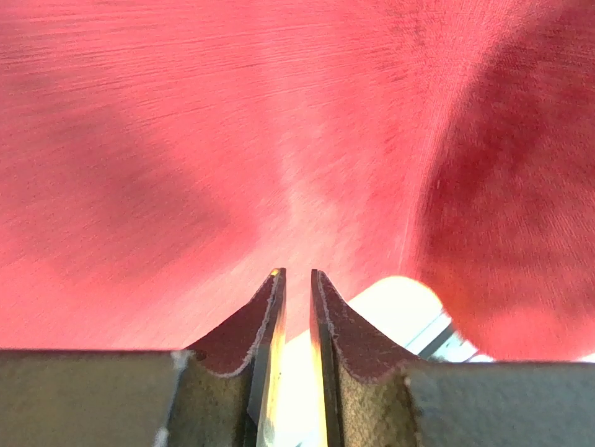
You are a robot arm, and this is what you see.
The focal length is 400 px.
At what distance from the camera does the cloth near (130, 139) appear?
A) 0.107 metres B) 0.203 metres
A)

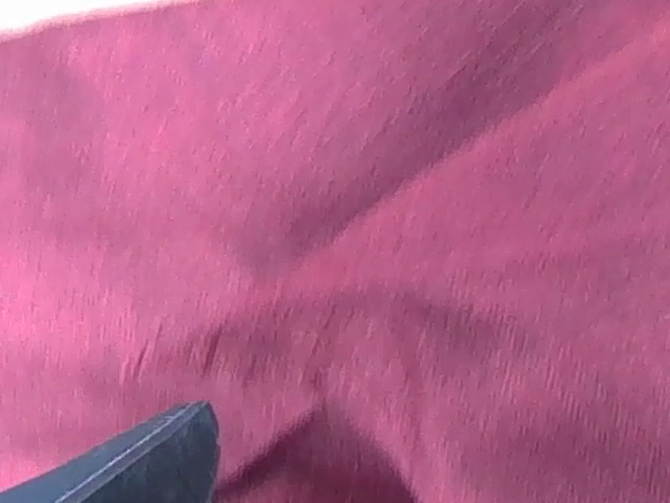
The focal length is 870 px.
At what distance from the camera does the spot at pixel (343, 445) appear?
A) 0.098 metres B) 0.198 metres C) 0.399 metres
B)

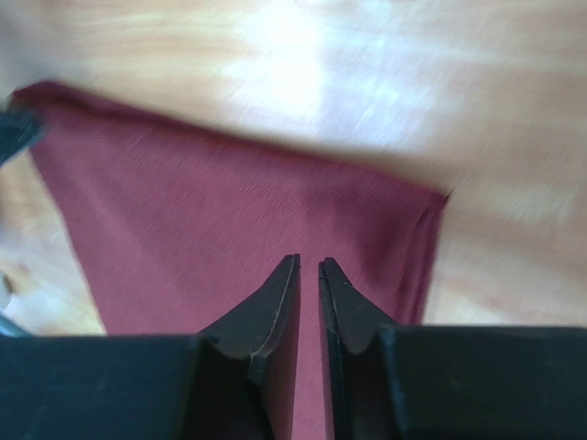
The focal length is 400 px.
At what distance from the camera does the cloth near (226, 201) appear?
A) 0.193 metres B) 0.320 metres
A)

